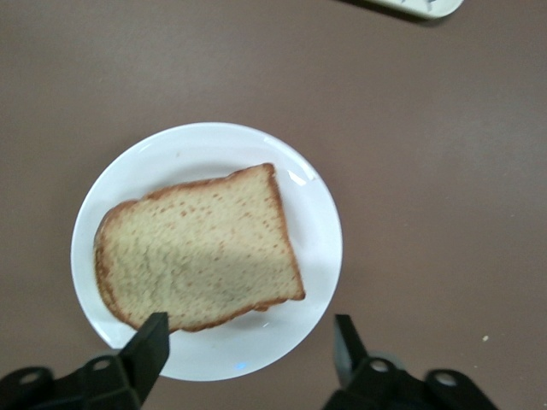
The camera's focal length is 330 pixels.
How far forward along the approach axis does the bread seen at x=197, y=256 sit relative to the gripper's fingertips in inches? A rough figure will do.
4 inches
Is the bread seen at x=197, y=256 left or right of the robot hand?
Left
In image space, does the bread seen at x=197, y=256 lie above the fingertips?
Yes
